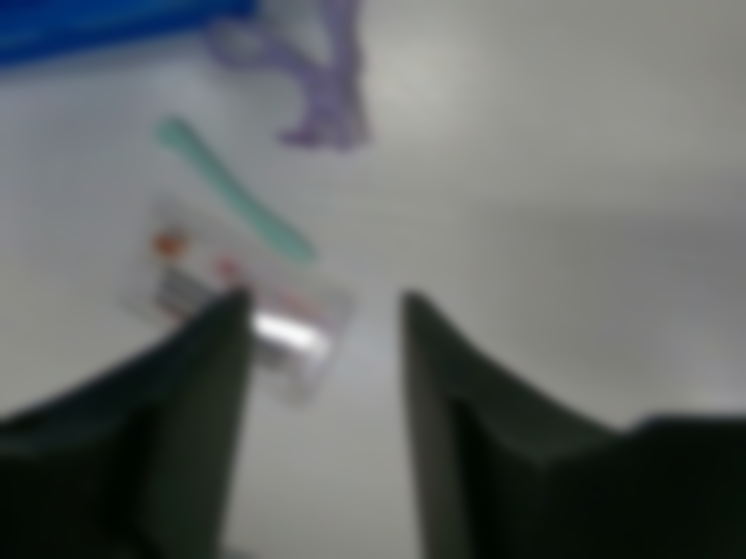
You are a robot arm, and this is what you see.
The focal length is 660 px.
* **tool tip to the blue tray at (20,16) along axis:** 14.8cm
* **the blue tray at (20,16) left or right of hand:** Left
